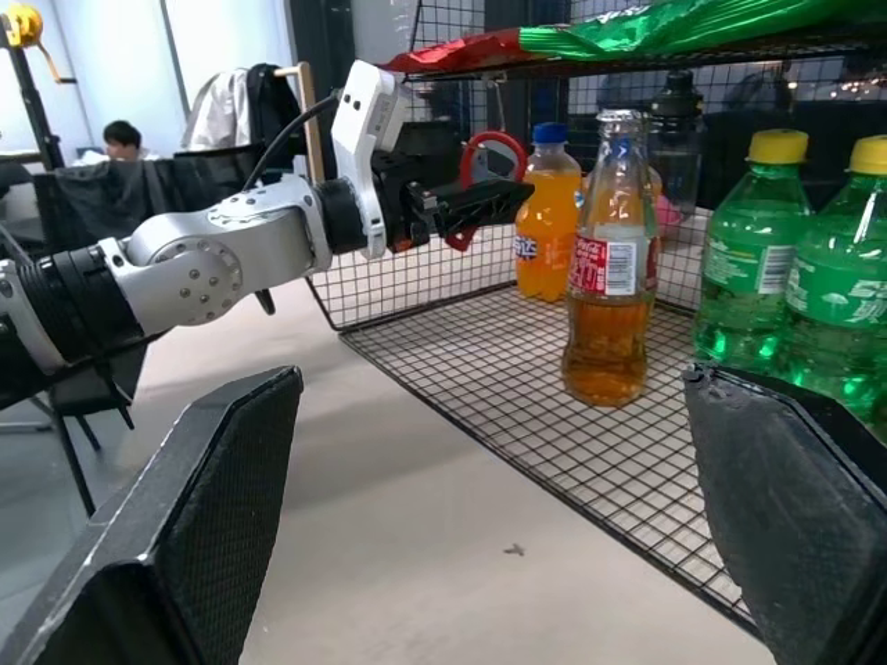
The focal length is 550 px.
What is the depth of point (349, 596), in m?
0.226
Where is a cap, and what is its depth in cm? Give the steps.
Position in the image: (774, 146)
Endpoints: (778, 129), (778, 164)
Size in pixels = 164 − 129 = 35 px
True size ≈ 2.0 cm
Depth = focal length × true size ÷ size in pixels = 550 × 2.0 ÷ 35 = 31.4 cm
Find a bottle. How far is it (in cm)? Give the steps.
Position in the image: (611, 290)
Endpoints: (598, 405), (631, 110)
Size in pixels = √((631 − 598)² + (405 − 110)²) = 297 px
True size ≈ 17.2 cm
Depth = focal length × true size ÷ size in pixels = 550 × 17.2 ÷ 297 = 31.9 cm
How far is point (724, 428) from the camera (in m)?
0.085
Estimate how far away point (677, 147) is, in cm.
51.8
